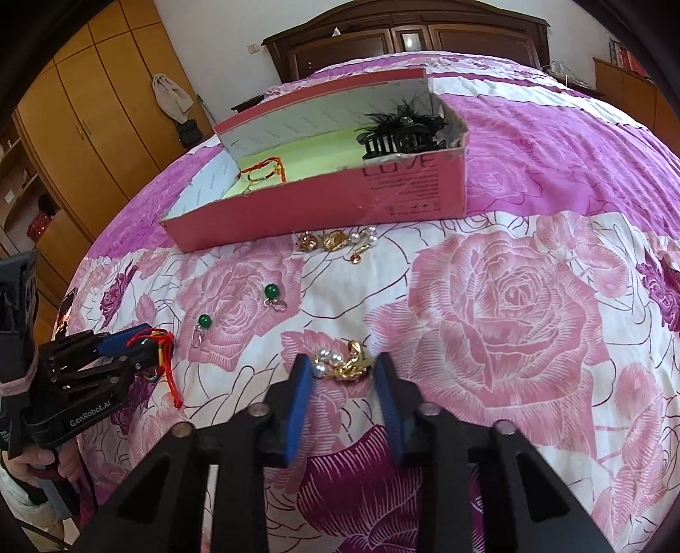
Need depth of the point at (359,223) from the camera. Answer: Approximately 17.6 centimeters.
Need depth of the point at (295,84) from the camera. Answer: Approximately 105.7 centimeters.
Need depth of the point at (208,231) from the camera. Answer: Approximately 20.2 centimeters.
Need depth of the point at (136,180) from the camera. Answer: Approximately 135.0 centimeters.
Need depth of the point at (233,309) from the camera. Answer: Approximately 16.4 centimeters.
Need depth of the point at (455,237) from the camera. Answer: Approximately 14.7 centimeters.
